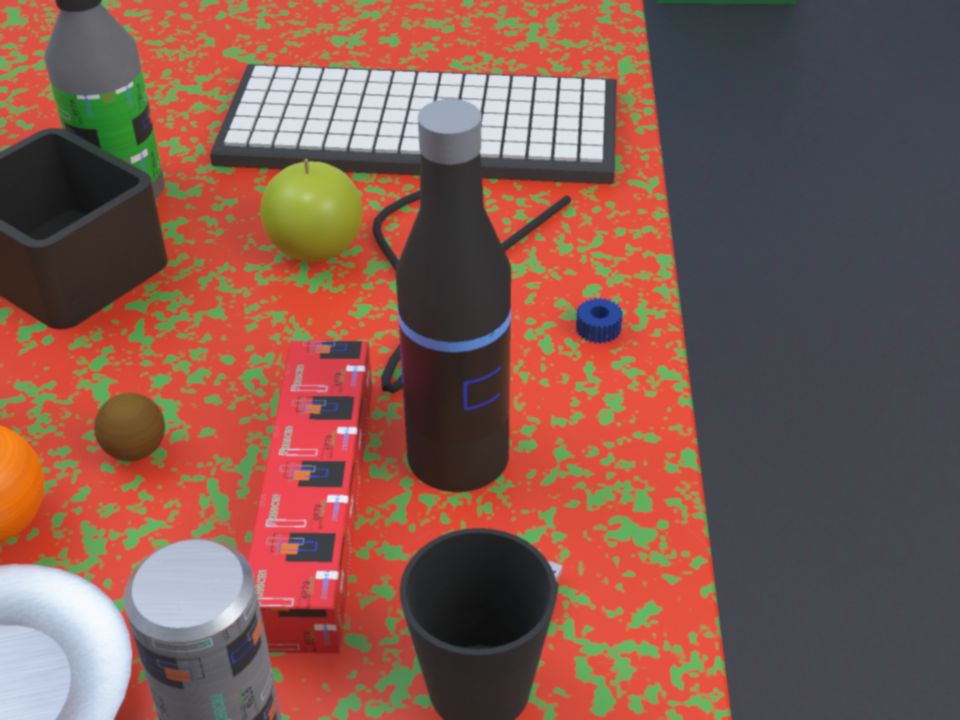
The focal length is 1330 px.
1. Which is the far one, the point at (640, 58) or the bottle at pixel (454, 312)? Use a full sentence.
Looking at the point at (640, 58) and the bottle at pixel (454, 312), the one further back is the point at (640, 58).
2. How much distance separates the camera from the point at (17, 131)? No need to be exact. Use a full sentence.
The estimated depth of the point at (17, 131) from the camera is 104 centimetres.
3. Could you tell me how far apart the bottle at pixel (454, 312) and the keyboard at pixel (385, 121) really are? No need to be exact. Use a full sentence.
The distance of the bottle at pixel (454, 312) from the keyboard at pixel (385, 121) is about 39 centimetres.
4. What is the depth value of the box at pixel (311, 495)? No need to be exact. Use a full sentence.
Seen from the camera, the box at pixel (311, 495) lies at a depth of 71 centimetres.
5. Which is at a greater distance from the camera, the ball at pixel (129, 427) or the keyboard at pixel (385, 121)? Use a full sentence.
When the ball at pixel (129, 427) and the keyboard at pixel (385, 121) are compared by camera distance, the farther is the keyboard.
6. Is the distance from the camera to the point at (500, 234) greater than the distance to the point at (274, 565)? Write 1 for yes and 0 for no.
1
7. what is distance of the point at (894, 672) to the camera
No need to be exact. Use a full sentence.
The range from the camera to the point at (894, 672) is 154 centimetres.
